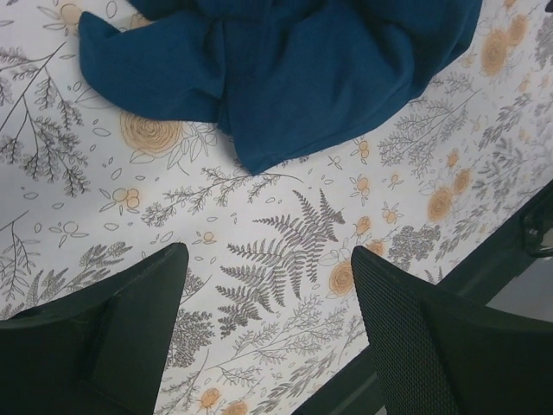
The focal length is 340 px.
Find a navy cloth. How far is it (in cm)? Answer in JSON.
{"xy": [296, 77], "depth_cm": 20.1}
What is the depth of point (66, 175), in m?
0.208
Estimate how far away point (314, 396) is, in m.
0.385
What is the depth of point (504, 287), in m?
0.529
